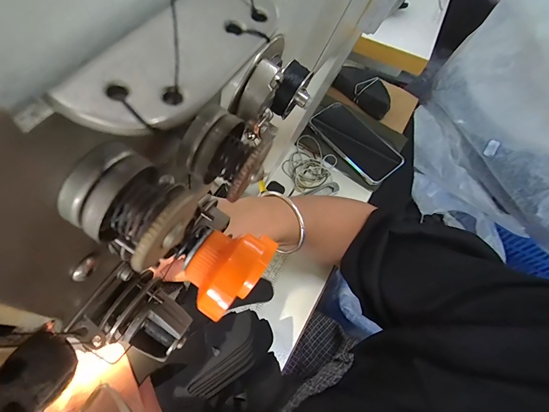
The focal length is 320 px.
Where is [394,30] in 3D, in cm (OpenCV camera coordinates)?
(31.9, -47.0, 87.8)

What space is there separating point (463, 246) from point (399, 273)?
0.218ft

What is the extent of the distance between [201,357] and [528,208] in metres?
0.68

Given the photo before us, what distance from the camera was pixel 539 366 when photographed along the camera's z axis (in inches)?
8.24

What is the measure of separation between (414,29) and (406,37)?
3.3cm

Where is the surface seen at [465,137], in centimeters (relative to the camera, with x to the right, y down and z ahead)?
(42.0, -15.0, 73.7)

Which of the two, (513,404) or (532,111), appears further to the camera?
(532,111)

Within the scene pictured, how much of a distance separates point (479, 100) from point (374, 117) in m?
0.30

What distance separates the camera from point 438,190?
2.617ft

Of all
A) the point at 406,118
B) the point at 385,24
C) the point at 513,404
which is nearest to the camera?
the point at 513,404

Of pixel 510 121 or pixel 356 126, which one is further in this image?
pixel 510 121

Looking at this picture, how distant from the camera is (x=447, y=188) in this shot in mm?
794

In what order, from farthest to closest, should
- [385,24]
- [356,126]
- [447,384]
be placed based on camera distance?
[385,24] → [356,126] → [447,384]

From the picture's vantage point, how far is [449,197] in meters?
0.79

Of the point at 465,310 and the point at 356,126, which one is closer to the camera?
the point at 465,310

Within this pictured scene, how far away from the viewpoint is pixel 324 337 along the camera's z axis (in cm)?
56.3

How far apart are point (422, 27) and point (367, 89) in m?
0.40

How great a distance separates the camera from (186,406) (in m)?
0.29

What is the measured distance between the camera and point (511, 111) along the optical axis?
27.19 inches

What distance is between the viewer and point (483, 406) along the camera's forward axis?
0.21 metres

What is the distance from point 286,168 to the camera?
539 mm

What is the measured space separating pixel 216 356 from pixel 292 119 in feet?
0.84

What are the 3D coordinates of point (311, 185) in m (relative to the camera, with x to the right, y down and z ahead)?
(0.060, -0.034, 0.532)
